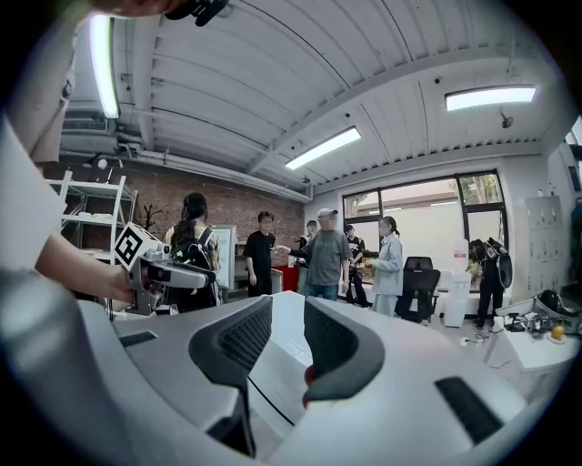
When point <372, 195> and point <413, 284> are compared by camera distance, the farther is point <372, 195>.
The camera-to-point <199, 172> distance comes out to 2.1 metres.
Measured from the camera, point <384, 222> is 1.5 metres away.
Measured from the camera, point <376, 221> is 2.9 metres away.
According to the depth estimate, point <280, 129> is 1.8 metres from the camera.
